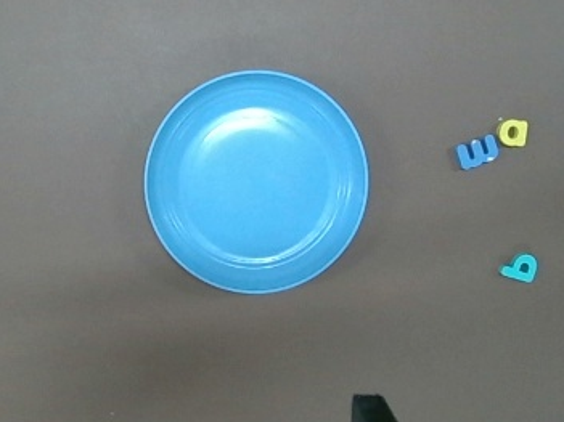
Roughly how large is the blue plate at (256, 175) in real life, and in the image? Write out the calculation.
Actual size ≈ 19.6 cm
Opposite edges: (145, 182), (367, 182)
Size in the image = 367 - 145 = 222 px
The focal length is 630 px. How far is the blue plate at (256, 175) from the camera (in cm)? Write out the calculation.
Distance from the camera = focal length × actual size / size in the image = 630 × 19.6 / 222 = 55.6 cm
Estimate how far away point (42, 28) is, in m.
0.560
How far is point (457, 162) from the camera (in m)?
0.577
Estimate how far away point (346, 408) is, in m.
0.589
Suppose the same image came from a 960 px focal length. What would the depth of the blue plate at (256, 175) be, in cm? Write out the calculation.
Distance from the camera = focal length × actual size / size in the image = 960 × 19.6 / 222 = 84.8 cm
